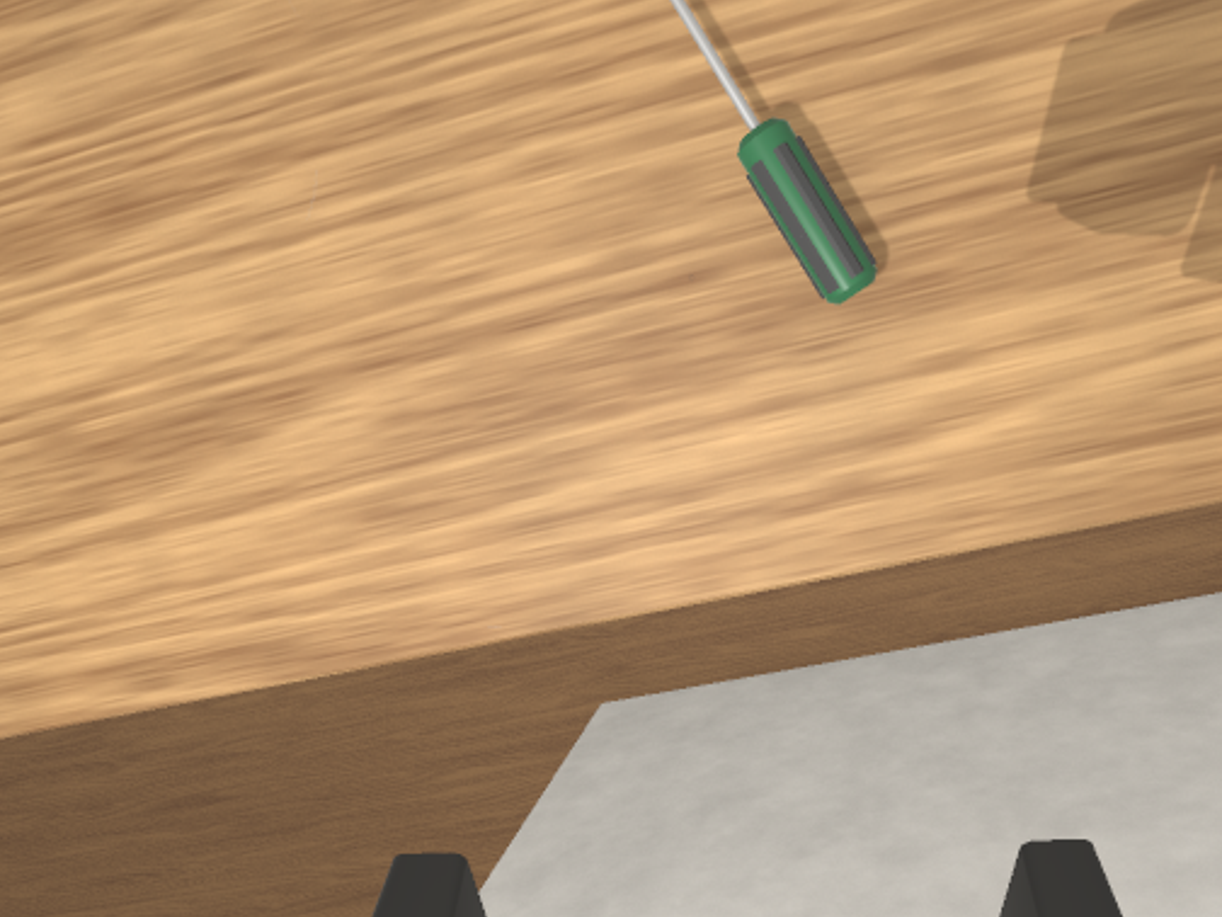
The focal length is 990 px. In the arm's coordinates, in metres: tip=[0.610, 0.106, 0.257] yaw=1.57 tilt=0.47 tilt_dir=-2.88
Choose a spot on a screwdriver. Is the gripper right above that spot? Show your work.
Screwdriver: at (791, 188)
Going straight down, the gripper lands at: (827, 493)
Error right in the image ≈ -0.012 m
Error up in the image ≈ 0.111 m
Image right, in the arm's axes = (cos(yaw), sin(yaw)) = (cos(1.57), sin(1.57)) = (0.001, 1.000)
Image up, in the arm's axes = (-sin(yaw), cos(yaw)) = (-1.000, 0.001)
Move = error right * image right + error up * image up = -0.012 * (0.001, 1.000) + 0.111 * (-1.000, 0.001) = (-0.111, -0.012) m
New position = tip + move = (0.610, 0.106) + (-0.111, -0.012) = (0.499, 0.094) m
Length of the move = sqrt((-0.111)^2 + (-0.012)^2) = 0.112 m
Lined up (within 0.02 m)? 0.112 >= 0.02, so no
